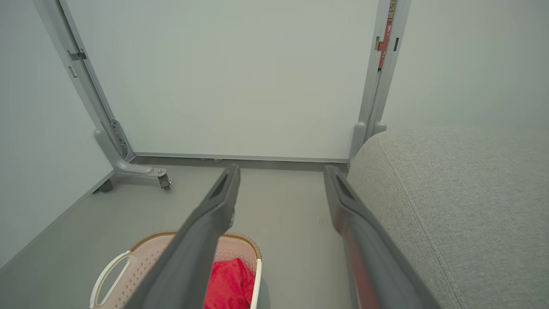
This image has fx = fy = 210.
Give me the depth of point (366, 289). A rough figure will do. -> 6 cm.
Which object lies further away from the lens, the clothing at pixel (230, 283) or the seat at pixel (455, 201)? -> The clothing.
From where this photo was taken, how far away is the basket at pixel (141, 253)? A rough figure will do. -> 46 cm.
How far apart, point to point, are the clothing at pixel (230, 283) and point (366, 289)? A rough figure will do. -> 45 cm.
